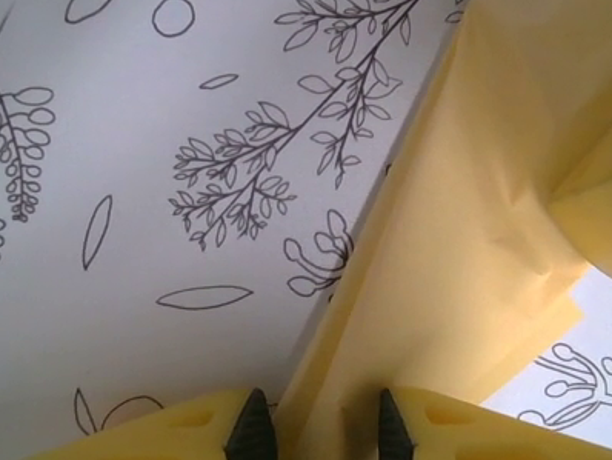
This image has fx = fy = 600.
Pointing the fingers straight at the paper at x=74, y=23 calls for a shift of 35 mm to the left and 56 mm up.
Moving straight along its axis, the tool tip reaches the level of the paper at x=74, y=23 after 17 mm.
